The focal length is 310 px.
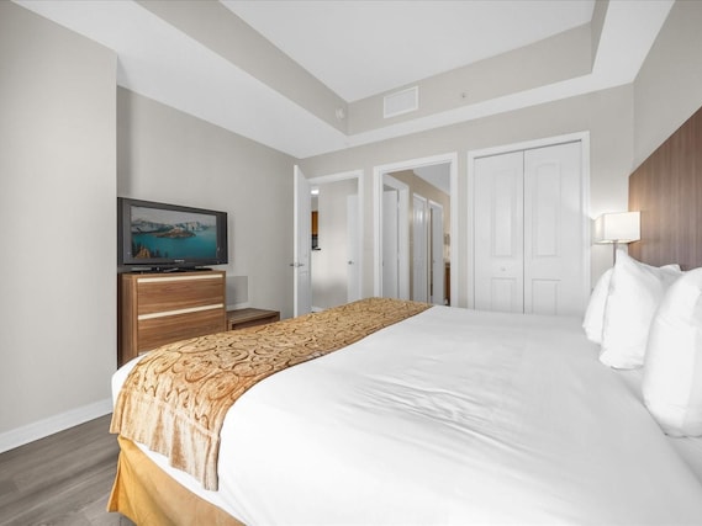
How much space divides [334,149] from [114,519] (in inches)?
158

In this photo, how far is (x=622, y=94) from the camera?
2.67 m

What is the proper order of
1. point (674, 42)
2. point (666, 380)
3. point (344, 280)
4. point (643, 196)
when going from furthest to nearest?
point (344, 280) → point (643, 196) → point (674, 42) → point (666, 380)

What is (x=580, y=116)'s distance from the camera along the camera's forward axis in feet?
9.37

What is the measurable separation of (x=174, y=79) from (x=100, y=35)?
0.54 m

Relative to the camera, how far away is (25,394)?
1890 mm

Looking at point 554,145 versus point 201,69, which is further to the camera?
point 554,145

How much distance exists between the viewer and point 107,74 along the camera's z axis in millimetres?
2200

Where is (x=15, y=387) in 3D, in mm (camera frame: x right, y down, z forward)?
(-1961, 727, 1857)

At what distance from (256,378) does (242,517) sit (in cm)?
34

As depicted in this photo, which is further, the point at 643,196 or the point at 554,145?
the point at 554,145

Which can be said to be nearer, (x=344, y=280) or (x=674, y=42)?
(x=674, y=42)

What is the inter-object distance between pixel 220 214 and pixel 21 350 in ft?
5.93

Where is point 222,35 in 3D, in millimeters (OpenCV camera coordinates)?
(-953, -1700, 2345)

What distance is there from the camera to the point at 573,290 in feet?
9.51

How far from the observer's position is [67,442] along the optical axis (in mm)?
1863

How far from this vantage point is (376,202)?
13.1 ft

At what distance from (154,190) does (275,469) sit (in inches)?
117

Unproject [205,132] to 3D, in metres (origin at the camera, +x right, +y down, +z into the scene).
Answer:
(-1.54, -1.39, 3.35)

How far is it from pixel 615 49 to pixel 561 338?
2265 mm

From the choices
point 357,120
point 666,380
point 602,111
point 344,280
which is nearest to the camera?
point 666,380

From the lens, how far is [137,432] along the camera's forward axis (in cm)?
106

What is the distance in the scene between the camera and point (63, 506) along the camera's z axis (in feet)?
4.47
